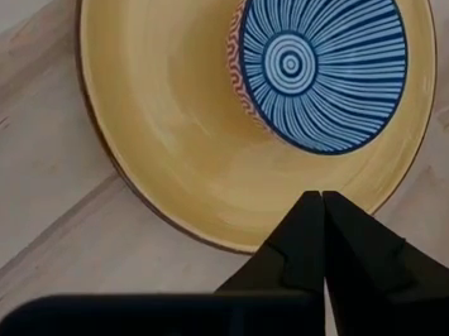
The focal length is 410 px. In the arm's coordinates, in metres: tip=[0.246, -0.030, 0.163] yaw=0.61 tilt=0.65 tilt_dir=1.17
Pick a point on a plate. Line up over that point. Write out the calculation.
Plate: at (170, 166)
Spot straight below the gripper: (159, 172)
Offset right in the picture: about 0.008 m
Offset up in the picture: about 0.003 m
Picture right, in the arm's axes = (cos(yaw), sin(yaw)) = (cos(0.61), sin(0.61)) = (0.820, 0.573)
Picture up, in the arm's axes = (-sin(yaw), cos(yaw)) = (-0.573, 0.820)
Move = offset right * picture right + offset up * picture up = 0.008 * (0.820, 0.573) + 0.003 * (-0.573, 0.820) = (0.005, 0.007) m
New position = tip + move = (0.246, -0.030) + (0.005, 0.007) = (0.251, -0.023) m
Length of the move = sqrt(0.005^2 + 0.007^2) = 0.009 m
Lined up already (within 0.02 m)? 0.009 < 0.02, so yes
